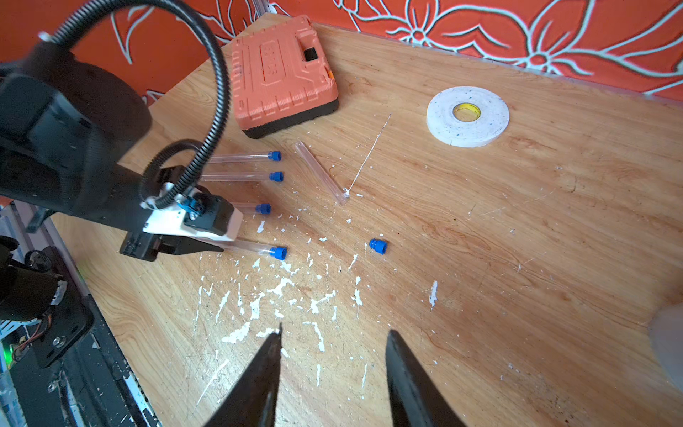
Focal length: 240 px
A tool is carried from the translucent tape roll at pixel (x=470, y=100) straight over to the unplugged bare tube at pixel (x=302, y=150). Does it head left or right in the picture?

left

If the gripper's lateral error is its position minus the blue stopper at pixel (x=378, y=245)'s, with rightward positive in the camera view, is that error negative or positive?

negative

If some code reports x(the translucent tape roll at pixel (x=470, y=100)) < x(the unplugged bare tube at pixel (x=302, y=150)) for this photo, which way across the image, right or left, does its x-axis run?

left

